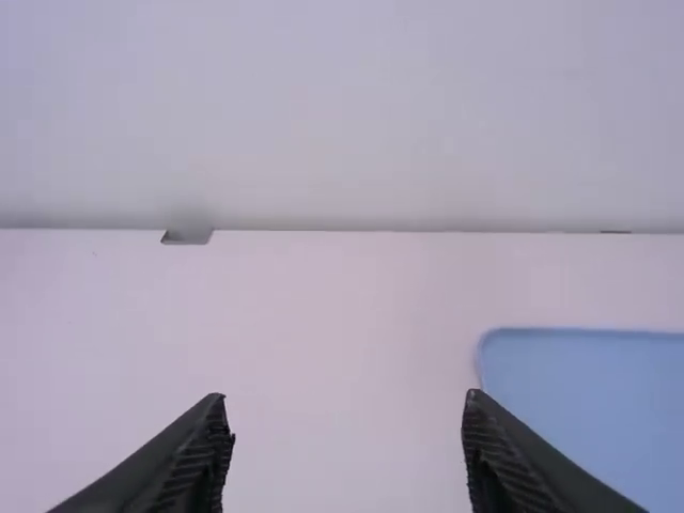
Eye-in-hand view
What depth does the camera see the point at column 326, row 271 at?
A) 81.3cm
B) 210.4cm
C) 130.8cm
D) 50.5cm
D)
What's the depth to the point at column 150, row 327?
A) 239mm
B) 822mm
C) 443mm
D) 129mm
C)
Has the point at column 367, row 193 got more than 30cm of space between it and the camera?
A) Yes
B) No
A)
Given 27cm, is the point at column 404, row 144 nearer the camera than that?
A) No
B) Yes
A)
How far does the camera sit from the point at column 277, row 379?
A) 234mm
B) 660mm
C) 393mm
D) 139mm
C)
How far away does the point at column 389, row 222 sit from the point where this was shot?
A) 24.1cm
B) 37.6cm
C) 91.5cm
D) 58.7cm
D)
